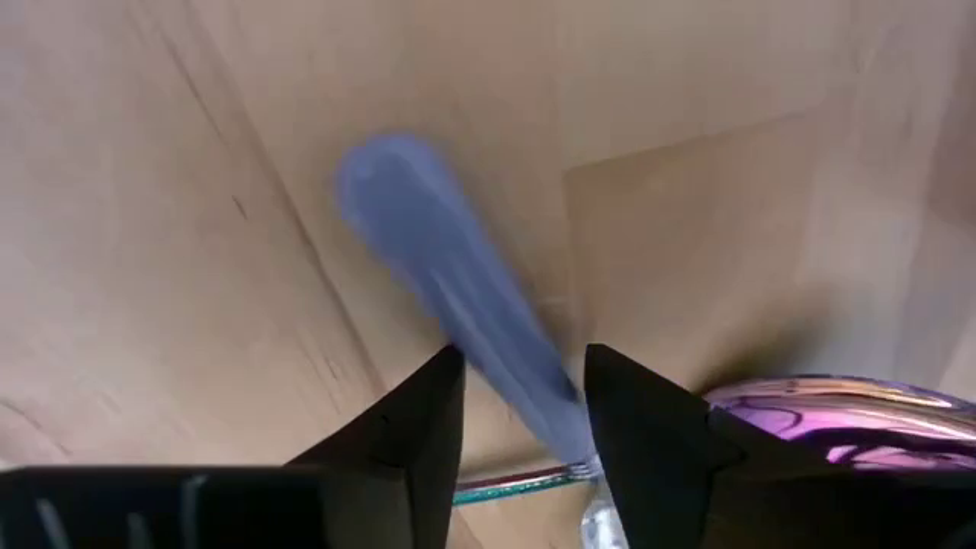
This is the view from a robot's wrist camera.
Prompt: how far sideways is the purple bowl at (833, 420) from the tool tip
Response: Close to 5.5 cm right.

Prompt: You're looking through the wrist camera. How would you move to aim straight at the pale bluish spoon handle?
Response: The move is 1.5 cm left and 2.2 cm up.

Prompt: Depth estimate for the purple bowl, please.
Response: Depth: 9.3 cm.

